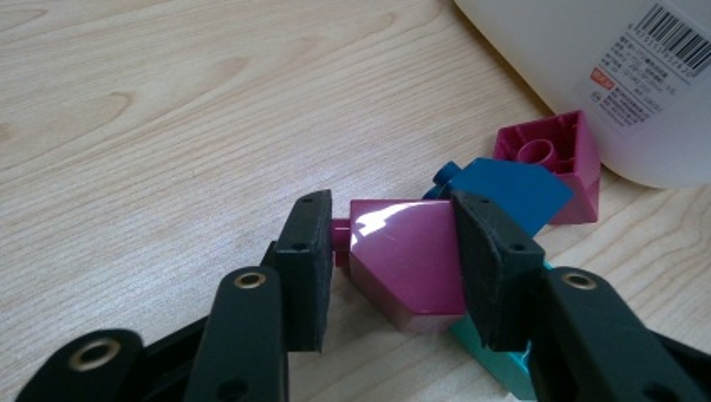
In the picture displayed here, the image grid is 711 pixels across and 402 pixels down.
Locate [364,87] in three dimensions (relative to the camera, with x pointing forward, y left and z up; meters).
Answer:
(0.166, -0.004, 0.052)

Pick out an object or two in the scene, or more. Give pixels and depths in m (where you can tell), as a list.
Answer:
- magenta brick (409, 255): 0.087 m
- teal brick (503, 360)
- white bin (587, 57): 0.136 m
- blue brick (512, 190): 0.112 m

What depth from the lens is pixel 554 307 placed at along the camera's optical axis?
0.206 ft

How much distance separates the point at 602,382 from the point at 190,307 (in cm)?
10.8

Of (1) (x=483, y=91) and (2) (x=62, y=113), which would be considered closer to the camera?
(2) (x=62, y=113)

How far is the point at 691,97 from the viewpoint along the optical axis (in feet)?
0.374

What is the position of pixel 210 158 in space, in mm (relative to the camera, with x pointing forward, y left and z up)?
(140, 56, 17)

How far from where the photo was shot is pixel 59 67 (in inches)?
5.89

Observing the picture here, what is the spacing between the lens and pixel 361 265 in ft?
0.288

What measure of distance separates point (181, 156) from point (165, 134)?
13 millimetres

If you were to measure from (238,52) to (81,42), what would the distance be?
0.219 ft

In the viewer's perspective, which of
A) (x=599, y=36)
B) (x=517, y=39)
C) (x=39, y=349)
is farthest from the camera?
(x=517, y=39)

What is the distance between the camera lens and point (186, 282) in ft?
0.387

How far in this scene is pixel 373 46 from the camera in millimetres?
180

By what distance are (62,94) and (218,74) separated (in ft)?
0.198

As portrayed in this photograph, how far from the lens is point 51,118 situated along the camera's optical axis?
13.9 cm

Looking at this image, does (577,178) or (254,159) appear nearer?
(577,178)

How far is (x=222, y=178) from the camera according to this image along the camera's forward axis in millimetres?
136
